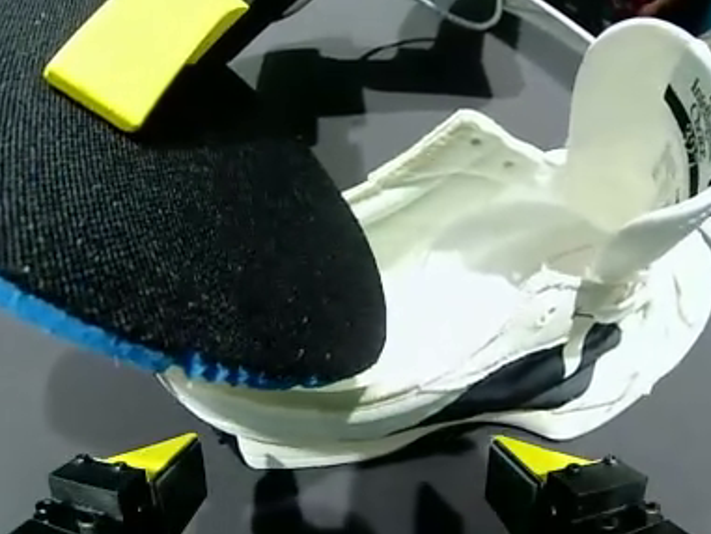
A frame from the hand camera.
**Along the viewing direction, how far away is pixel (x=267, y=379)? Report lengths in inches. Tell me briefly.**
About 2.2 inches from the camera.

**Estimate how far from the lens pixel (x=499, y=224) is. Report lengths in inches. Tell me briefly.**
Around 5.8 inches.

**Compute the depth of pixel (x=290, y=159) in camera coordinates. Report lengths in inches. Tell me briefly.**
3.8 inches or so.

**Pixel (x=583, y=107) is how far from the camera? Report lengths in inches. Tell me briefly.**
Roughly 3.8 inches.

